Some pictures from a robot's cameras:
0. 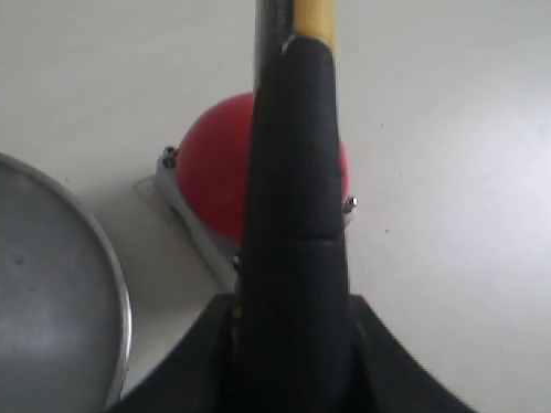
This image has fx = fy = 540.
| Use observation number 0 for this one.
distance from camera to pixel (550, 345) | 0.327 m |
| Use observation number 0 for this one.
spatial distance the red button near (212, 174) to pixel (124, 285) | 0.067 m |
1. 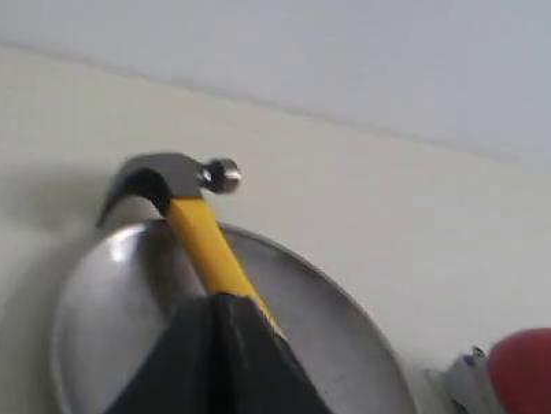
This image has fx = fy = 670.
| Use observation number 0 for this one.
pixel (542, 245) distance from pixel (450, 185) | 0.071 m |
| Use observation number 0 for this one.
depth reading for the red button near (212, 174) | 0.256 m |
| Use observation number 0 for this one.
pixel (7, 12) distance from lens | 0.339 m |
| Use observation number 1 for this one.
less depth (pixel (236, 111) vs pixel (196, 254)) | pixel (196, 254) |
